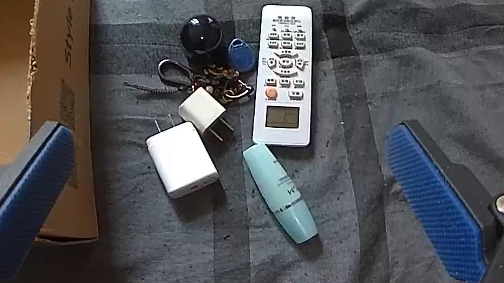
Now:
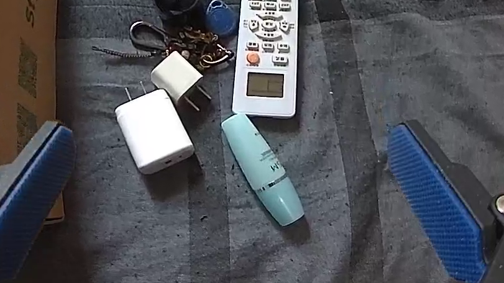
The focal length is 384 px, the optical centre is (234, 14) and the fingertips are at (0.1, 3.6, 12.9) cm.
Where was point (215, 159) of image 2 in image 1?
[237, 184]
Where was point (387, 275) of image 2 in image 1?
out of view
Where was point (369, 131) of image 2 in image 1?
[377, 157]
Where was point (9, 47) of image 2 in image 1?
[52, 87]
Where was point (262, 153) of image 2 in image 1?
[280, 178]
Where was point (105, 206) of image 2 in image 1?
[136, 227]
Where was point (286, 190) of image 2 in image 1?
[301, 211]
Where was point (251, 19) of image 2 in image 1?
[269, 57]
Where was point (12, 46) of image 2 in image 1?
[54, 85]
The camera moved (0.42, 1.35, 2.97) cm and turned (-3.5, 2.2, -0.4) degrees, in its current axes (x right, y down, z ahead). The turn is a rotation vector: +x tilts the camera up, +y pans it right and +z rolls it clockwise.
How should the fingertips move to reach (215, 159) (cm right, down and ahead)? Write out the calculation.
In image 1: (237, 184)
Lens distortion: too large to triangulate
Estimated depth ≈ 26.4 cm
Right of the camera ≈ -1.4 cm
Down from the camera ≈ 10.5 cm
Offset = (right, down, depth) − fingertips = (-1.4, 10.5, 26.4) − (0.1, 3.6, 12.9) = (-1.5, 6.9, 13.5) cm
Between the fingers? no
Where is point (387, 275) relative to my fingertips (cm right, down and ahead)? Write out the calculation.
In image 1: out of view, so can't triangulate
Estimated depth ≈ 22.0 cm
Right of the camera ≈ 11.4 cm
Down from the camera ≈ 19.6 cm
Offset = (right, down, depth) − fingertips = (11.4, 19.6, 22.0) − (0.1, 3.6, 12.9) = (11.3, 16.0, 9.1) cm
Between the fingers? no
